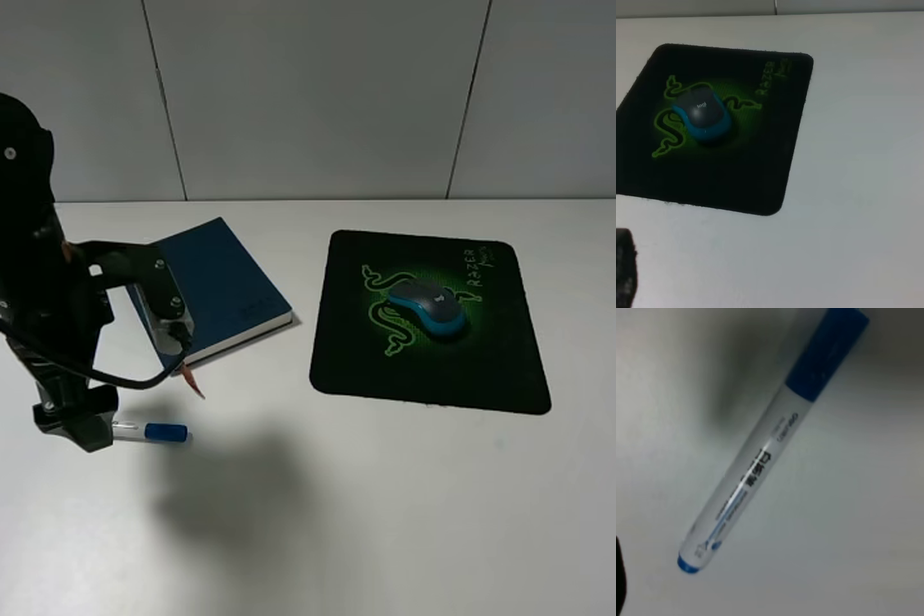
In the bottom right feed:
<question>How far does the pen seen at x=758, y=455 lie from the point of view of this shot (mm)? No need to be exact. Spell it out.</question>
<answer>one hundred sixty-eight millimetres</answer>
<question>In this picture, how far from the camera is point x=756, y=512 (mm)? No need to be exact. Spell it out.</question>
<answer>one hundred ninety-six millimetres</answer>
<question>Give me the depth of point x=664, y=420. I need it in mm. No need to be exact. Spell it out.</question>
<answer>one hundred seventy-five millimetres</answer>
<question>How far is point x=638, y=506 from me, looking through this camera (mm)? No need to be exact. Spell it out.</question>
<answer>one hundred ninety-four millimetres</answer>
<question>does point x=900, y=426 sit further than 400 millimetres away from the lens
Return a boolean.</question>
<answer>false</answer>
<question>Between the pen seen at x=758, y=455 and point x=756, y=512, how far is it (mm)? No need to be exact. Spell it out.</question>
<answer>forty millimetres</answer>
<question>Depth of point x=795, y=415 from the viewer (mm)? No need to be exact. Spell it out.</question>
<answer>one hundred sixty-one millimetres</answer>
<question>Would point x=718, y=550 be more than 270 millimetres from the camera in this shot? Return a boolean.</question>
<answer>false</answer>
